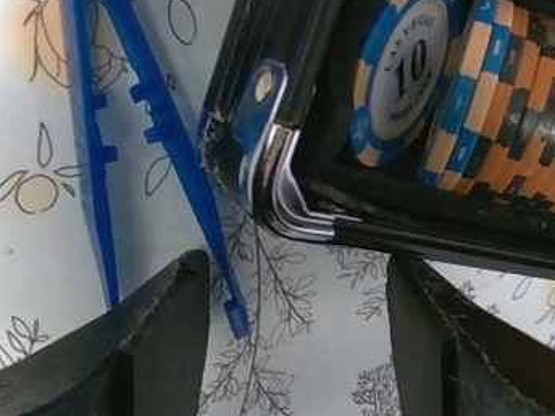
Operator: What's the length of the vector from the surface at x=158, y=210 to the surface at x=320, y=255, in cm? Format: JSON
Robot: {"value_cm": 4.4}
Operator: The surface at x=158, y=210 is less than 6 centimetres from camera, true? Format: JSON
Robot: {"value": false}
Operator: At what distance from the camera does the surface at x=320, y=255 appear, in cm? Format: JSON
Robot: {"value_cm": 16.9}
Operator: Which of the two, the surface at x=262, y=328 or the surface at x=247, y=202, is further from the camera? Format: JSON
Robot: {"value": "surface at x=262, y=328"}
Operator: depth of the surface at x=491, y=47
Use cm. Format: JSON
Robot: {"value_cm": 12.1}
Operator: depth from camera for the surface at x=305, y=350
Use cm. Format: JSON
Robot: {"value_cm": 17.7}
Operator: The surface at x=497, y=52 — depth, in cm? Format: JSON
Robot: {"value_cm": 12.1}
